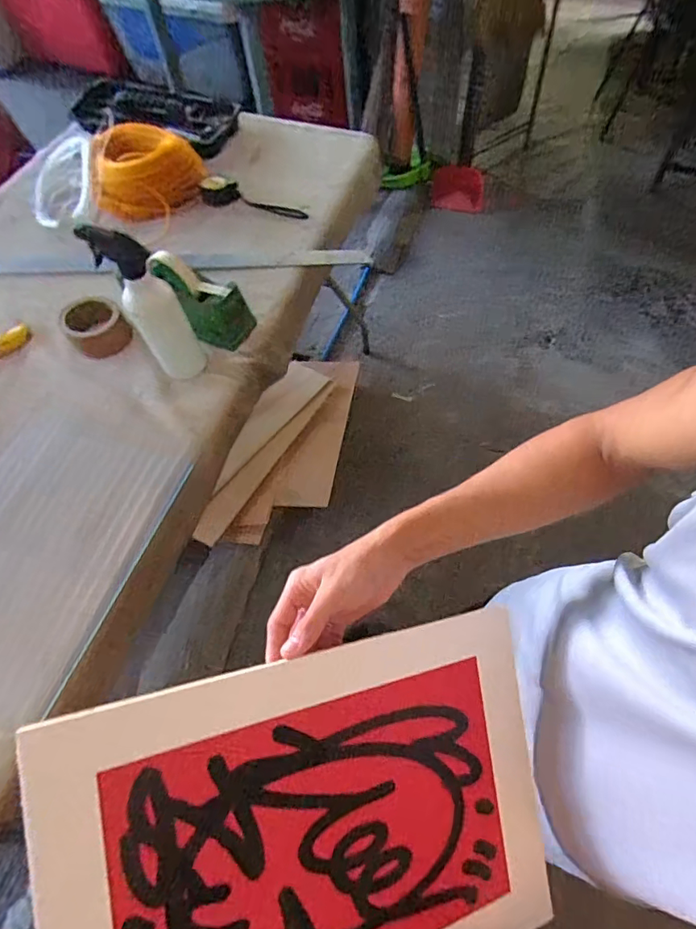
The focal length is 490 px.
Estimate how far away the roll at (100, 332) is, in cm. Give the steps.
Endpoints: (78, 300), (114, 355)
Actual span ≈ 11.1 cm
Apparent span = sqrt((114 - 78)^2 + (355 - 300)^2) = 66 px
Distance = focal length * actual span / apparent span = 490 * 11.1 / 66 = 82.4 cm
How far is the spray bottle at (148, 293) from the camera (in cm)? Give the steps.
Endpoints: (96, 226), (190, 379)
Actual span ≈ 26.3 cm
Apparent span = sqrt((190 - 96)^2 + (379 - 226)^2) = 180 px
Distance = focal length * actual span / apparent span = 490 * 26.3 / 180 = 71.6 cm
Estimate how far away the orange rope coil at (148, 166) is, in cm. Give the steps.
Endpoints: (91, 171), (207, 171)
Actual span ≈ 23.9 cm
Apparent span = 207 - 91 = 116 px
Distance = focal length * actual span / apparent span = 490 * 23.9 / 116 = 101.0 cm
